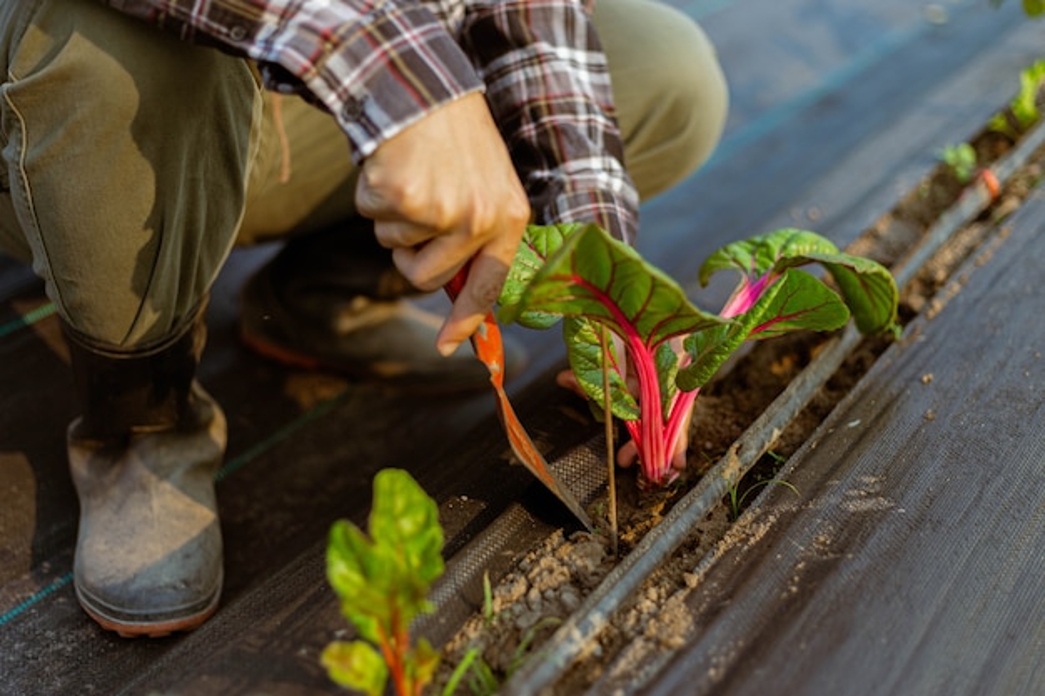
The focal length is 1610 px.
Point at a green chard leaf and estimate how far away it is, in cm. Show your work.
Location: (610, 291)
Endpoints: (535, 274), (725, 319)
Apparent size = √((725 - 535)² + (319 - 274)²) = 195 px
True size ≈ 10.7 cm
Distance = focal length · true size / apparent size = 1610 · 10.7 / 195 = 88.3 cm
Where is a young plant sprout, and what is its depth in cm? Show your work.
Location: (675, 321)
Endpoints: (504, 321), (895, 297)
Apparent size = √((895 - 504)² + (321 - 297)²) = 392 px
True size ≈ 23.9 cm
Distance = focal length · true size / apparent size = 1610 · 23.9 / 392 = 98.2 cm
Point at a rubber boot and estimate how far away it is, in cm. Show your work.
Location: (147, 484)
Endpoints: (141, 351), (151, 635)
Apparent size = √((151 - 141)² + (635 - 351)²) = 284 px
True size ≈ 19.8 cm
Distance = focal length · true size / apparent size = 1610 · 19.8 / 284 = 112.2 cm
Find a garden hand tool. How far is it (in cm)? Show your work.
Location: (506, 411)
Endpoints: (453, 277), (590, 528)
Apparent size = √((590 - 453)² + (528 - 277)²) = 286 px
True size ≈ 17.4 cm
Distance = focal length · true size / apparent size = 1610 · 17.4 / 286 = 98.0 cm
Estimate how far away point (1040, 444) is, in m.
1.041
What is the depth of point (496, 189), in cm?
92.3
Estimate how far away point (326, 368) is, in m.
1.441
